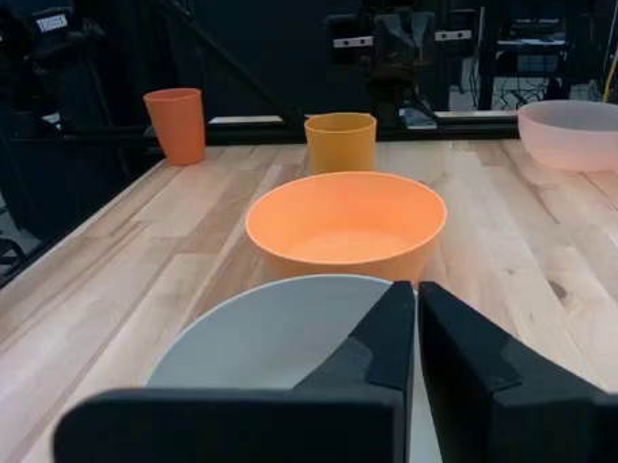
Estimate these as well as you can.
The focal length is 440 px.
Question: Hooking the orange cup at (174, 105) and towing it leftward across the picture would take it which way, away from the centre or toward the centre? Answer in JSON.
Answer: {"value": "away from the centre"}

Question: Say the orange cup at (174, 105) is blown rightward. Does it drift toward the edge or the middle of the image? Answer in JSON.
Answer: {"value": "the middle"}

